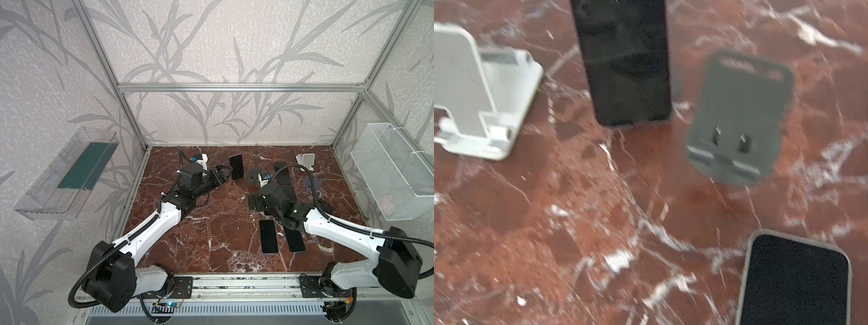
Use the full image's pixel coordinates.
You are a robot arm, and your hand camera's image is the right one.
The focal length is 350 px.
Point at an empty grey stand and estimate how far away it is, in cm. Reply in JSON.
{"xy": [739, 119], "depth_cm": 25.0}
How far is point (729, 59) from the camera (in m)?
0.23
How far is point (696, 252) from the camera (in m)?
0.27
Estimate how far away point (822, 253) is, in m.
0.26
